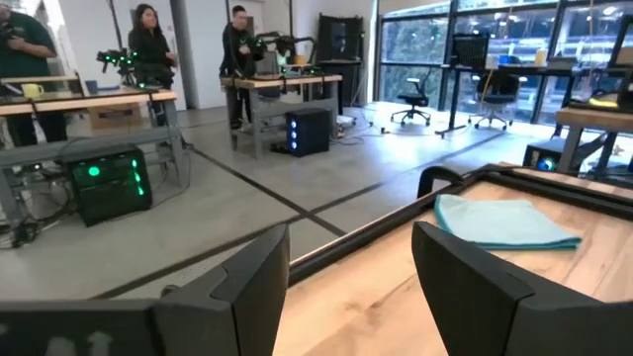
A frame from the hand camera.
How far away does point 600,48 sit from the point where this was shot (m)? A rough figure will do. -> 4.0 meters.
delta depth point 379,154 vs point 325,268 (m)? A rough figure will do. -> 3.4 meters.
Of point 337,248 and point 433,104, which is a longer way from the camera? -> Point 433,104.
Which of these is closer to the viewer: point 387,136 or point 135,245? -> Point 135,245.
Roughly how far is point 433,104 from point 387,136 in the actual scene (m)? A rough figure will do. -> 1.6 meters.
